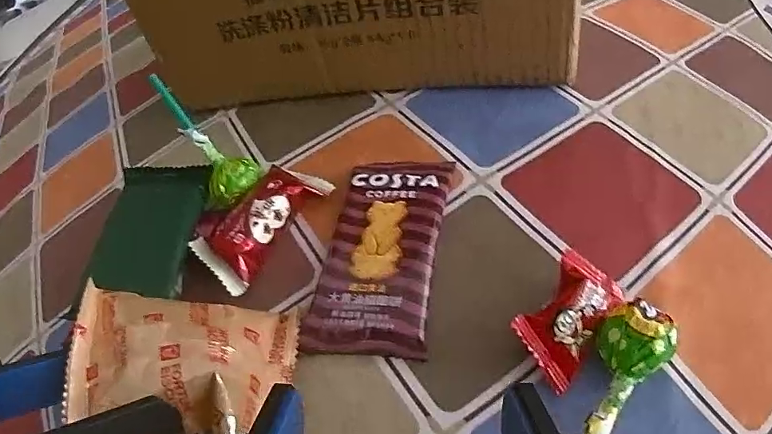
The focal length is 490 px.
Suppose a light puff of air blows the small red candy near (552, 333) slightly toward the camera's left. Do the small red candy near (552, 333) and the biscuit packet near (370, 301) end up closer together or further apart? Closer together.
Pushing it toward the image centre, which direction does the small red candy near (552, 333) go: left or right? Left.
